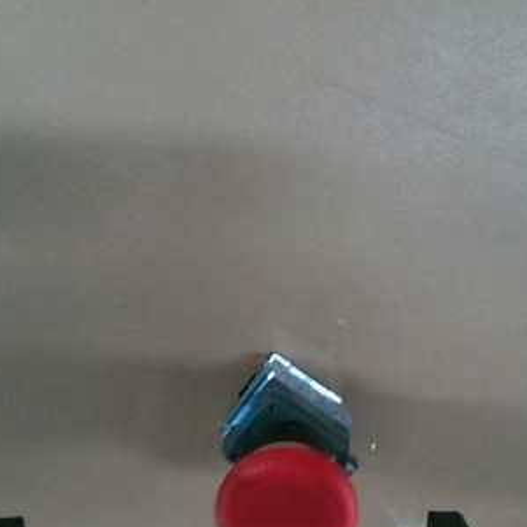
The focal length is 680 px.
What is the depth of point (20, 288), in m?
0.25
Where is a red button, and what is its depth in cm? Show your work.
Position in the image: (286, 510)
Edge pixels: (216, 511), (358, 511)
Apparent span = 358 − 216 = 142 px
True span ≈ 3.8 cm
Depth = focal length × true span / apparent span = 680 × 3.8 / 142 = 18.2 cm
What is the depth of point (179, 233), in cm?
24.1
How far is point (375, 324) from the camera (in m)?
0.25
